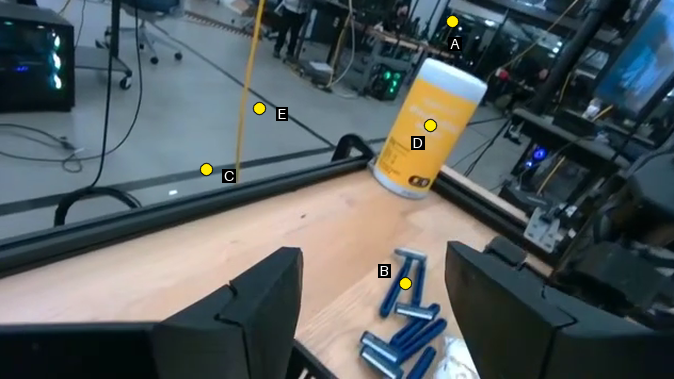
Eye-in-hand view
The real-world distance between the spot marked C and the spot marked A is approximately four hundred fifty-five centimetres.
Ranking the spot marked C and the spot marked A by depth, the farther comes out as the spot marked A.
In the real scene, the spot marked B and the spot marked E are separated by two hundred ninety-six centimetres, point to point.
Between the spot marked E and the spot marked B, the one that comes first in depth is the spot marked B.
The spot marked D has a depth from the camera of fifty-three centimetres.
